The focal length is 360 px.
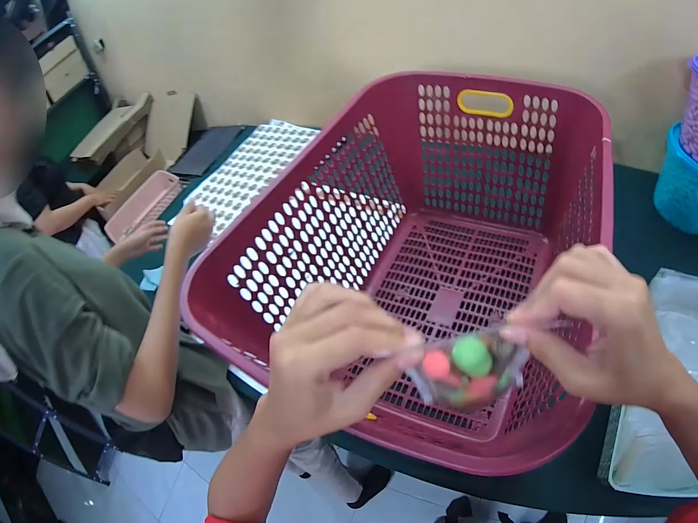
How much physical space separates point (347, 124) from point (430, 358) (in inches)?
17.98

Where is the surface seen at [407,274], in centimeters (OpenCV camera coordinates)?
(11.2, 2.6, 67.3)

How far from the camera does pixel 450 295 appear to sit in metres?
0.624

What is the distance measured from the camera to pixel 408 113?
2.010 feet

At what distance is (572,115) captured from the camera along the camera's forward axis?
1.444 ft

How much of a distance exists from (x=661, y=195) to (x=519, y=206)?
0.343 meters

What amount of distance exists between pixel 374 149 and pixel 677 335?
614 millimetres

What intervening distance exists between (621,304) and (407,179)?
0.620 metres

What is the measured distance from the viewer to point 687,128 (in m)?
0.396

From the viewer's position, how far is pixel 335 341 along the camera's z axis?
0.567 feet

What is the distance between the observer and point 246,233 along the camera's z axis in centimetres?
45.6

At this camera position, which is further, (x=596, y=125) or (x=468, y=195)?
(x=468, y=195)

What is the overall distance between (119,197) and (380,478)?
1.419m

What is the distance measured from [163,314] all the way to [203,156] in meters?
0.952

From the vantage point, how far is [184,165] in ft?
4.037

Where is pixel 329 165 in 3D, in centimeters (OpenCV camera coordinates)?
(-3.4, -15.0, 55.1)

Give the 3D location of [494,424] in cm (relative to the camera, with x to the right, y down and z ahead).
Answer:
(20.4, 25.3, 46.0)

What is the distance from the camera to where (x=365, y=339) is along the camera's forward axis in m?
0.175

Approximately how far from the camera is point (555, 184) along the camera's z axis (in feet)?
1.793
